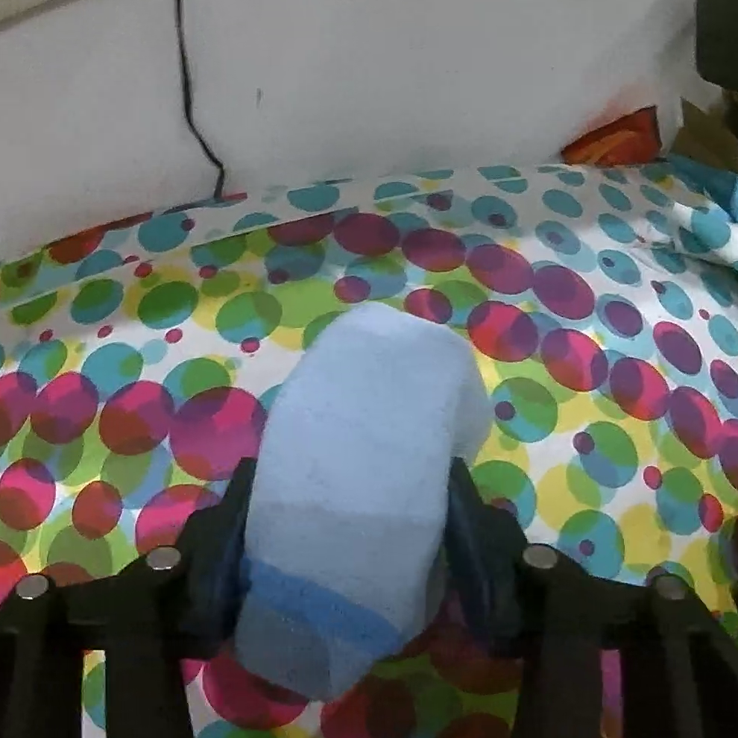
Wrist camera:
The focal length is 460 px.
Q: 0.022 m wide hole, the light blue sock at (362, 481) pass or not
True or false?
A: false
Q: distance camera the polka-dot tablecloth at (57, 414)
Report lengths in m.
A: 0.14 m
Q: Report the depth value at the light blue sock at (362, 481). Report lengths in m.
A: 0.09 m
